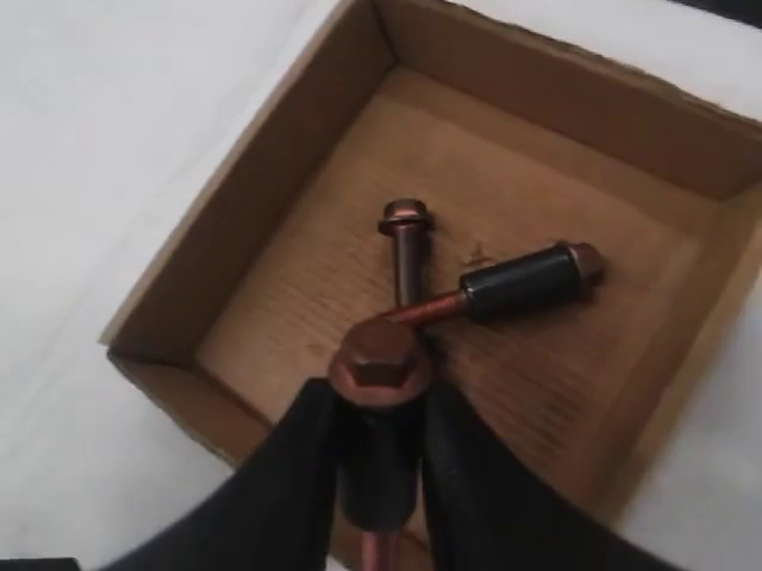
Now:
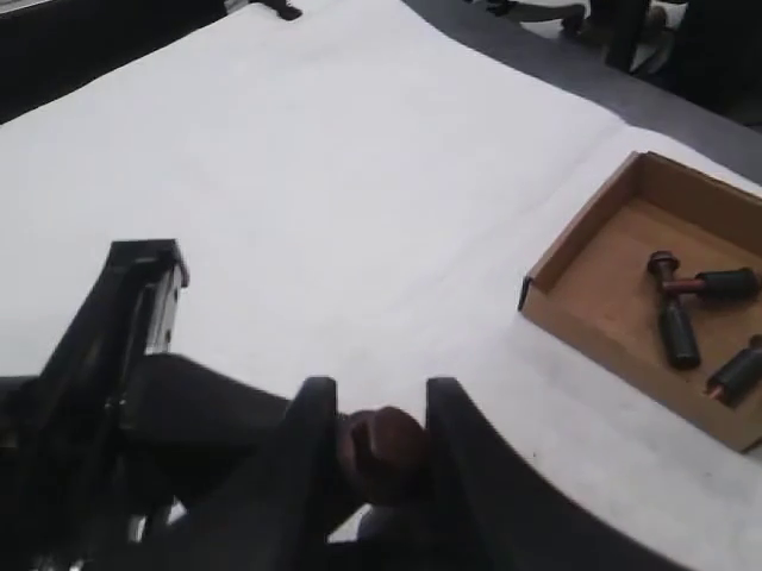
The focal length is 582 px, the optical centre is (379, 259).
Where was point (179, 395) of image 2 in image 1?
moved
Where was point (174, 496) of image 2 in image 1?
moved
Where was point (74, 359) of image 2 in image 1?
moved
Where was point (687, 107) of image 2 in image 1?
out of view
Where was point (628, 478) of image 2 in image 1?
out of view
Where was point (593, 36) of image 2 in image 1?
out of view
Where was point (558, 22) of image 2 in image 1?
out of view
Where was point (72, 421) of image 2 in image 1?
out of view
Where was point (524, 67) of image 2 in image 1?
out of view
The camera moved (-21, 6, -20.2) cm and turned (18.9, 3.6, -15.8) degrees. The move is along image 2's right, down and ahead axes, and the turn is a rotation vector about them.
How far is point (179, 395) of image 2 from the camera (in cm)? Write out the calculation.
In image 1: it moved, so can't triangulate
Depth: about 13.2 cm
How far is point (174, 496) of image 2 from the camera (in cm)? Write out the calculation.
In image 1: it moved, so can't triangulate
Depth: about 15.2 cm
